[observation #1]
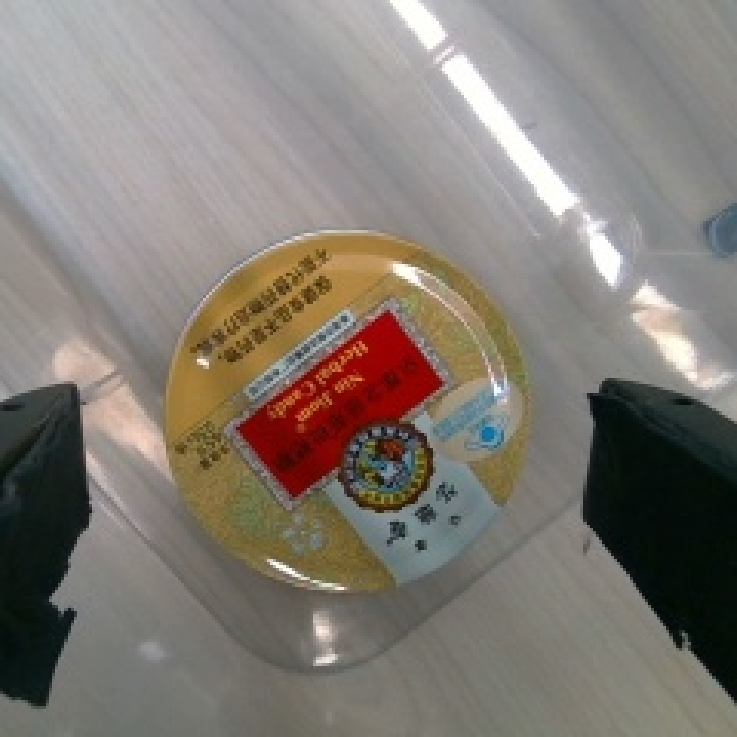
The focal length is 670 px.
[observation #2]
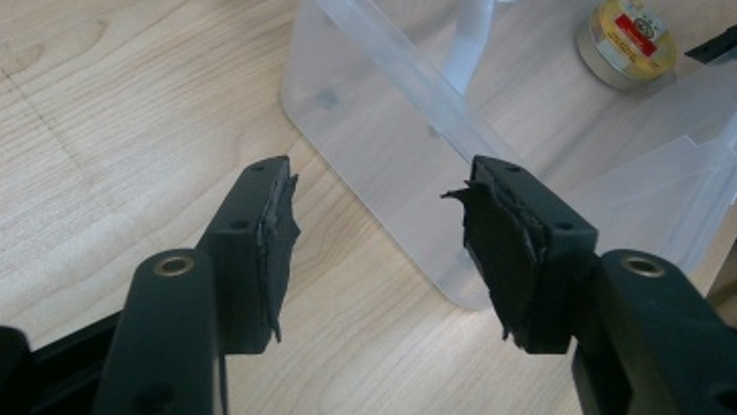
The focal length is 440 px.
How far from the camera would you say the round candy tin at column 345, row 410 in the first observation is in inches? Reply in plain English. That's 4.9in.
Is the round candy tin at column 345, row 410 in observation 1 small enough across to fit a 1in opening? No
